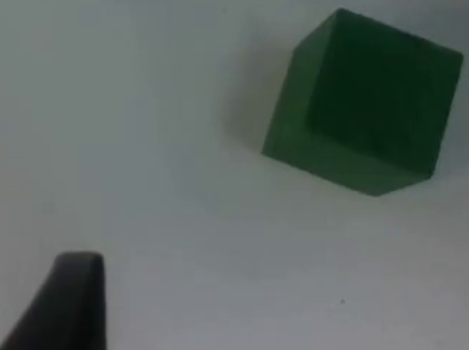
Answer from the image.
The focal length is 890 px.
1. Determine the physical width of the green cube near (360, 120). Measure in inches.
about 2.5 inches
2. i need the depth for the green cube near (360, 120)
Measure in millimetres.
about 314 millimetres
